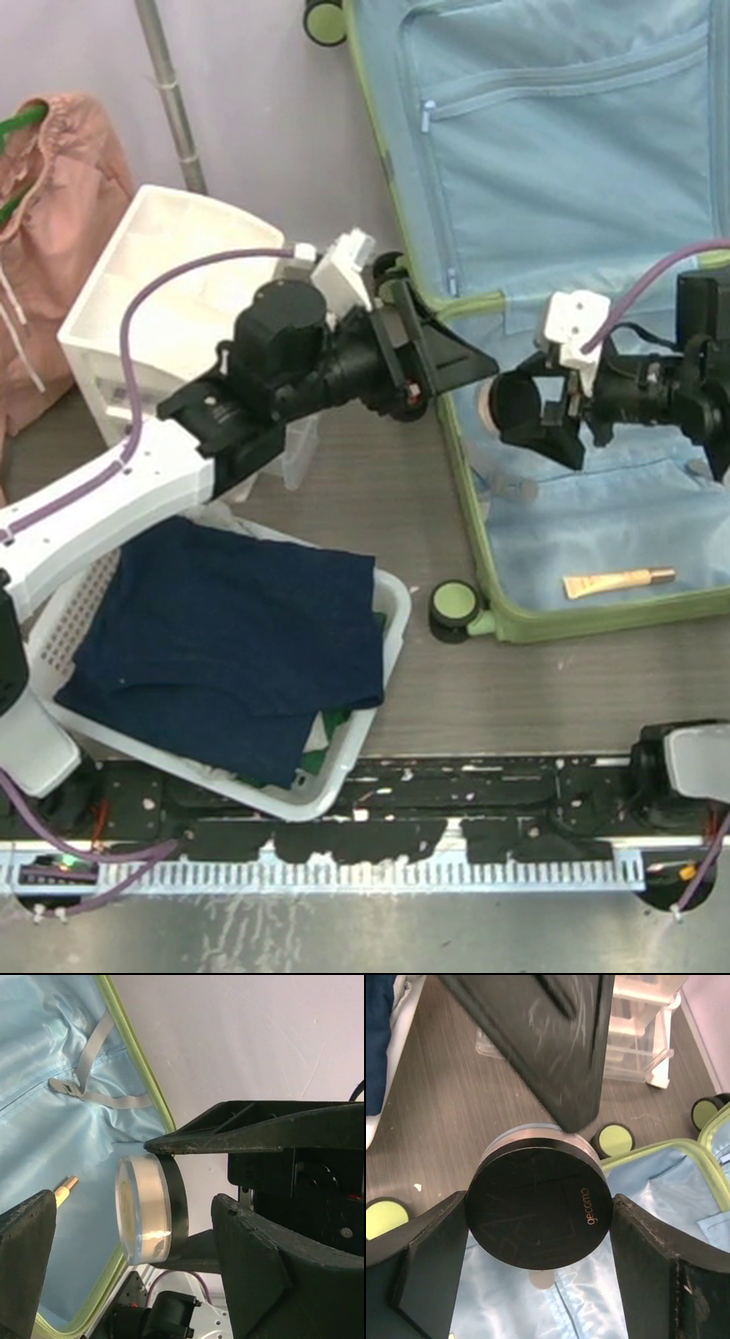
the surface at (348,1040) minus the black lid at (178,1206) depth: 37 cm
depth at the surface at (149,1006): 59 cm
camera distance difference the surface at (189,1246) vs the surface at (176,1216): 4 cm
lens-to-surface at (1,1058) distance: 40 cm
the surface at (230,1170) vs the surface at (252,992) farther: the surface at (252,992)
